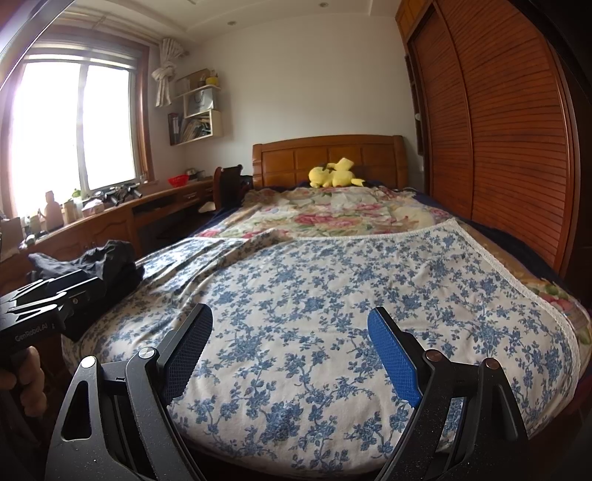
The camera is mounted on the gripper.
[request] Identify the one closer to the camera: pixel [115, 217] or pixel [258, 290].
[reply] pixel [258, 290]
[request] Identify the one closer to the camera: pixel [466, 127] or pixel [421, 75].
[reply] pixel [466, 127]
[request] Identify the one closer to the camera: pixel [204, 160] or pixel [360, 275].
[reply] pixel [360, 275]
[request] What's the depth of pixel [249, 169] in this frame?
[reply] approximately 2224 mm
[request] Based on this photo, what's the distance between pixel [360, 275] and pixel [421, 75]?
[reply] approximately 1723 mm
